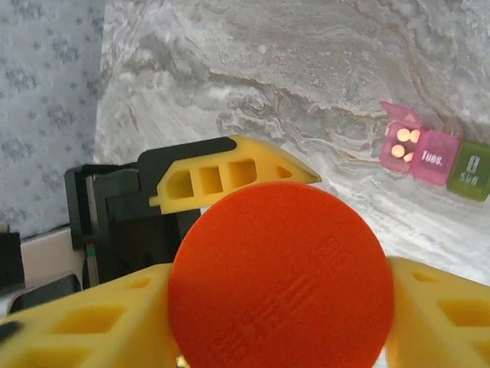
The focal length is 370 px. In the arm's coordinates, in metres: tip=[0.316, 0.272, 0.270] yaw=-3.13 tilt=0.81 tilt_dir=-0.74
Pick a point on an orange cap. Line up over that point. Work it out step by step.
Orange cap: at (281, 278)
Spot straight below the gripper: (280, 281)
Offset right in the image ≈ 0.009 m
Offset up in the image ≈ 0.005 m
Image right, in the arm's axes = (cos(yaw), sin(yaw)) = (cos(-3.13), sin(-3.13)) = (-1.000, -0.012)
Image up, in the arm's axes = (-sin(yaw), cos(yaw)) = (0.012, -1.000)
Move = offset right × image right + offset up × image up = 0.009 × (-1.000, -0.012) + 0.005 × (0.012, -1.000) = (-0.009, -0.005) m
Target = tip + move = (0.316, 0.272) + (-0.009, -0.005) = (0.307, 0.267) m
Length of the move = √((-0.009)² + (-0.005)²) = 0.010 m
Already lined up (within 0.02 m)? 0.010 < 0.02, so yes
